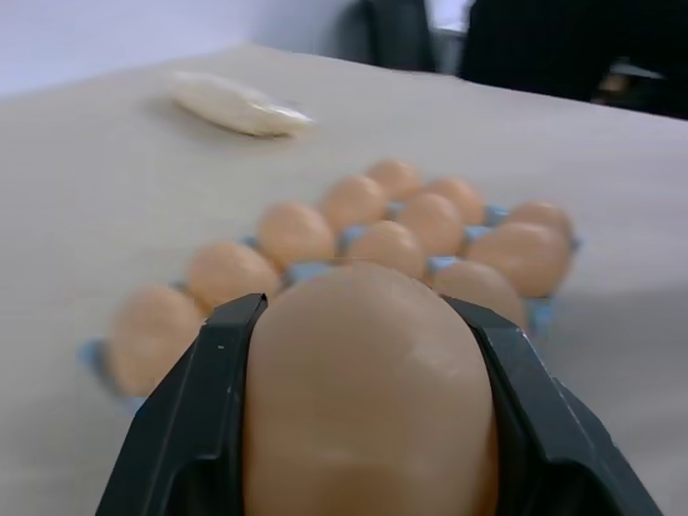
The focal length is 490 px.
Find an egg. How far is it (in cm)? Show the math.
Location: (368, 415)
Opposite edges: (246, 419), (493, 419)
Span in the image = 493 - 246 = 247 px
Real span: about 3.4 cm
Depth = focal length * real span / span in the image = 490 * 3.4 / 247 = 6.7 cm
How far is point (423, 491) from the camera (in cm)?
6.0
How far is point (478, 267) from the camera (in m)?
0.212
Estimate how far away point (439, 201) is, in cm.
26.2
